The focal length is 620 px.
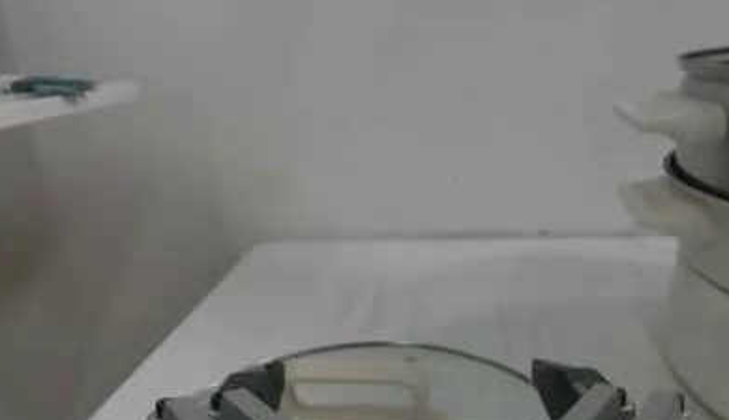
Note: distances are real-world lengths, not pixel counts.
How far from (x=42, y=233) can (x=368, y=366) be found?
26.47 inches

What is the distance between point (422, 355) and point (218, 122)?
424 millimetres

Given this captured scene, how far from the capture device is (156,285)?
841 mm

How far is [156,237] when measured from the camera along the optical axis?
32.30 inches

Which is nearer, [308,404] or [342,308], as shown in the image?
[308,404]

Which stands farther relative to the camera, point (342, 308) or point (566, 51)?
point (566, 51)

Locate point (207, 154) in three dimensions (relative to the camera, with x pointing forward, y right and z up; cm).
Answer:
(77.6, -19.6, 6.9)

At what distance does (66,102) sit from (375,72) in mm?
328

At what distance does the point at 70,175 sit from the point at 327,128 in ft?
1.164

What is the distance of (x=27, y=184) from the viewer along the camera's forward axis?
0.831m

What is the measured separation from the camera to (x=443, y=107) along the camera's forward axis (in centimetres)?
70.9

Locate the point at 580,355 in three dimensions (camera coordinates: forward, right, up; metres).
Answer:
(0.472, 0.168, -0.113)

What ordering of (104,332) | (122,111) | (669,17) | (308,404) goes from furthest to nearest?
(104,332) > (122,111) > (669,17) > (308,404)

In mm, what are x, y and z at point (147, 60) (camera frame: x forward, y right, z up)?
(756, -263, 180)

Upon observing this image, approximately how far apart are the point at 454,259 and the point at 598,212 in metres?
0.183

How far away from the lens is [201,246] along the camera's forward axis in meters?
0.813

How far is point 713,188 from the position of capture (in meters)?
0.348

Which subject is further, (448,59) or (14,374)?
(14,374)

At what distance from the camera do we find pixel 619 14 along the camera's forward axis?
64.8cm

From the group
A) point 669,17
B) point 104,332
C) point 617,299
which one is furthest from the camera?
point 104,332

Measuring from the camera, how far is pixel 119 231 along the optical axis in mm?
828

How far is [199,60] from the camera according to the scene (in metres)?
0.745

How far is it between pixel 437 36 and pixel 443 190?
176mm
